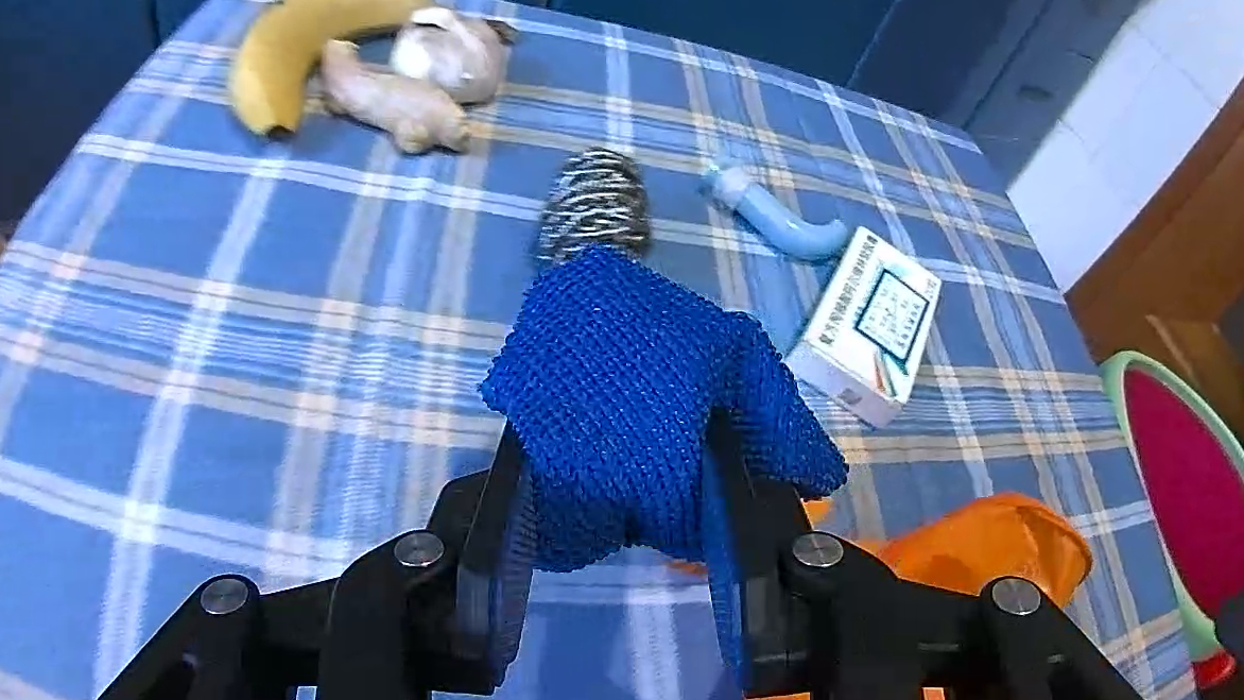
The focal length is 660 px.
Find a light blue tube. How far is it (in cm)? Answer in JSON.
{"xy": [731, 187], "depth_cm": 29.8}
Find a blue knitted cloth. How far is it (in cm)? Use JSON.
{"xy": [614, 364], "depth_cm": 11.5}
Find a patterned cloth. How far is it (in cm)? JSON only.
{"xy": [224, 351], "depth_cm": 18.6}
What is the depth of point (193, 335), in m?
0.18
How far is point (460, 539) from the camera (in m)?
0.08
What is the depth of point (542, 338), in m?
0.12
